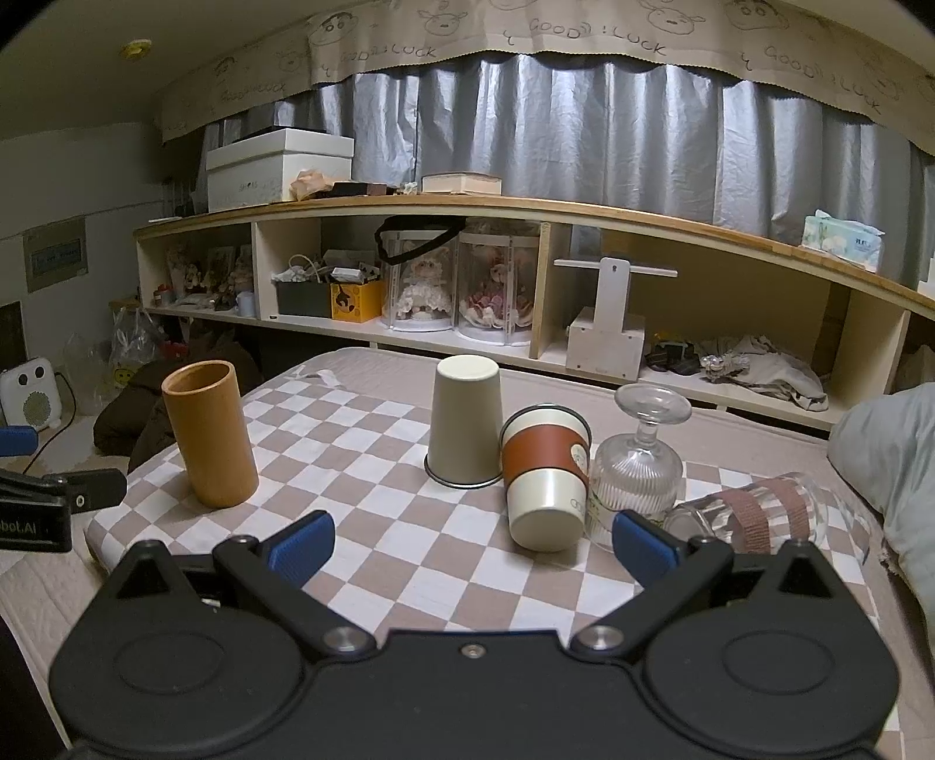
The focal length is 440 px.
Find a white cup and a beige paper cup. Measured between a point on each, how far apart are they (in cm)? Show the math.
White cup: at (547, 439), depth ≈ 35.1 cm
Beige paper cup: at (462, 458), depth ≈ 40.0 cm
Offset across the image ≈ 7.3 cm
Depth offset = 40.0 - 35.1 = 4.9 cm
Straight-line distance = sqrt(offset across the image^2 + depth offset^2) = sqrt(7.3^2 + 4.9^2) = 8.8 cm
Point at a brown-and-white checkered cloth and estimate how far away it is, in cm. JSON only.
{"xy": [423, 552], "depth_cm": 32.9}
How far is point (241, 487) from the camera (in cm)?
36.0
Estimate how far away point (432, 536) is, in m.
0.347
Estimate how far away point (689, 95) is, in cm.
72.0
